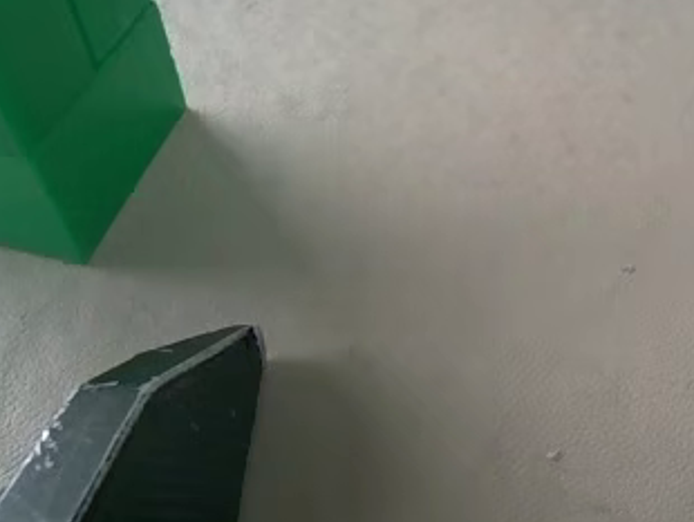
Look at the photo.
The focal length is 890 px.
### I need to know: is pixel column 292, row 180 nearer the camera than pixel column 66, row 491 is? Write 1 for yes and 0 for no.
0

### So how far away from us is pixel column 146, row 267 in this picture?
About 119 millimeters from the camera.

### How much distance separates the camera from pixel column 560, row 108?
I'd say 132 millimeters.

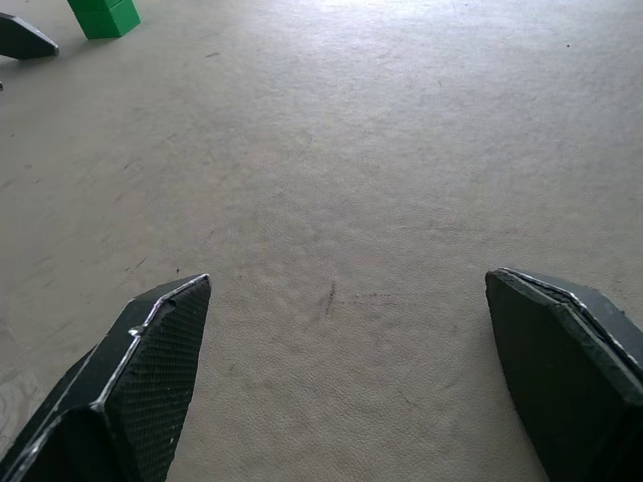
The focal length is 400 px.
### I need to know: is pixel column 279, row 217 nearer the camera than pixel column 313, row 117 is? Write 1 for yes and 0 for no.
1

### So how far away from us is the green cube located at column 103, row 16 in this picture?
About 273 millimeters from the camera.

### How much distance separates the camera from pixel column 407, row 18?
I'd say 240 millimeters.

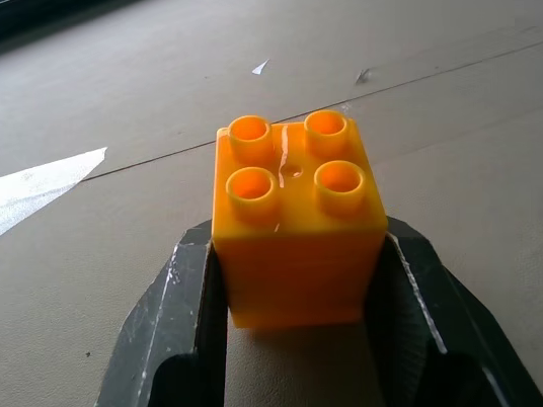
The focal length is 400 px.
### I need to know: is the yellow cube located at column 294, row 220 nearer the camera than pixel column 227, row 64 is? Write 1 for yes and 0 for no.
1

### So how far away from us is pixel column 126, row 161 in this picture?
About 166 millimeters from the camera.

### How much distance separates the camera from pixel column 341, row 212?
I'd say 73 millimeters.

